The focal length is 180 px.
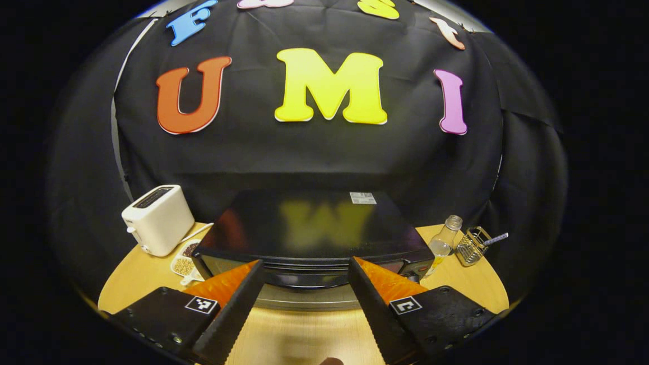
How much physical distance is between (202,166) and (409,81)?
748mm

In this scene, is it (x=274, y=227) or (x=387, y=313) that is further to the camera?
(x=274, y=227)

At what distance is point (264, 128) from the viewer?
18.19 inches

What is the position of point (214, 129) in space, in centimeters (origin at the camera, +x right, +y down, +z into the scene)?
(-32.3, -18.2, 43.9)

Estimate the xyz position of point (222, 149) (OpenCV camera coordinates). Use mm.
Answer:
(-301, -113, 465)

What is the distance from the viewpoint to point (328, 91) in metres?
0.45

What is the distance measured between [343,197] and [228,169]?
0.37 m

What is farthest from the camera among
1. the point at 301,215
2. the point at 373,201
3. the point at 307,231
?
the point at 373,201

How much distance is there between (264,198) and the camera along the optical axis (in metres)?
0.32

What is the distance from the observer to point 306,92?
17.45 inches

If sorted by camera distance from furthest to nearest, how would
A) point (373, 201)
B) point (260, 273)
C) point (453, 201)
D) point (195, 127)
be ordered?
point (453, 201) > point (195, 127) > point (373, 201) > point (260, 273)

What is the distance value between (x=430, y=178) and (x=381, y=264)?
51.1 cm

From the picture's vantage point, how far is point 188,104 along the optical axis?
393 mm

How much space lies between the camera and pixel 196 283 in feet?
0.87

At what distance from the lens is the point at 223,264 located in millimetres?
169

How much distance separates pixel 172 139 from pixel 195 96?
0.596 feet

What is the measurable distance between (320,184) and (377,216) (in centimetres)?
28.4

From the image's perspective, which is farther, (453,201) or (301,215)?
(453,201)

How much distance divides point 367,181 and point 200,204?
1.889ft

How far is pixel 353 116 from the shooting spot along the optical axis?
47.7 cm

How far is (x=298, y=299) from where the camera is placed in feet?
0.72

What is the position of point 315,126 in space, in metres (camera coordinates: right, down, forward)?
(-0.022, -0.177, 0.476)

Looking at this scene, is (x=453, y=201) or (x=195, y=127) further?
(x=453, y=201)
